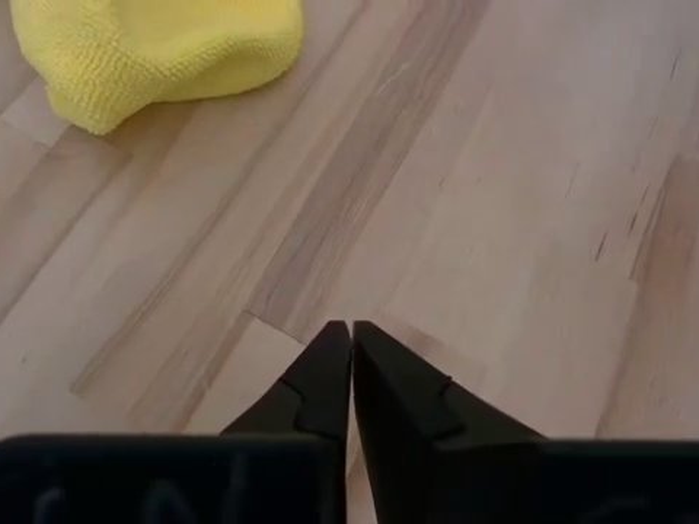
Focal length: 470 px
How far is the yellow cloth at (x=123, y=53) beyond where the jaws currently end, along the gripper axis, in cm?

5.6 cm forward.

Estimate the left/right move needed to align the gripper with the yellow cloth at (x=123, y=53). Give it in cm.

My estimate is 6.7 cm to the left.

